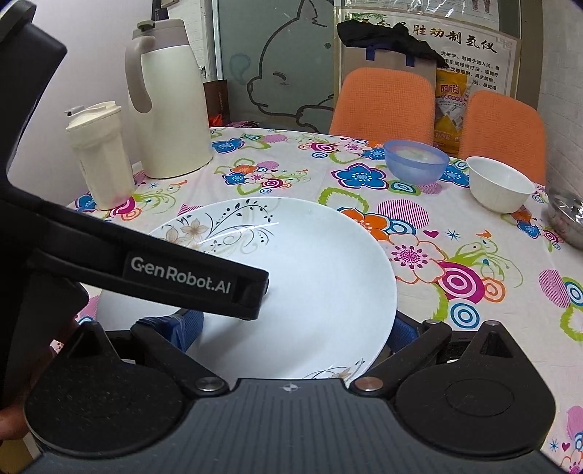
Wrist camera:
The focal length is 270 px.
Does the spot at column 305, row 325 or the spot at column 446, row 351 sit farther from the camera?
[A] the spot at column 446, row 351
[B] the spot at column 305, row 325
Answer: [B]
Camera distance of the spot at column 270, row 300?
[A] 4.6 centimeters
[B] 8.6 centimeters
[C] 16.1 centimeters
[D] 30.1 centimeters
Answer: [C]
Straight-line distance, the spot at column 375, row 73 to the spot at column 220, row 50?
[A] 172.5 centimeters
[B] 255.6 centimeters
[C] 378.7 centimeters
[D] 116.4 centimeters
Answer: [D]
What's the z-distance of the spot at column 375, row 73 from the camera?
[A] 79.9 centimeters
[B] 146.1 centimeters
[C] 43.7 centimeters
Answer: [A]
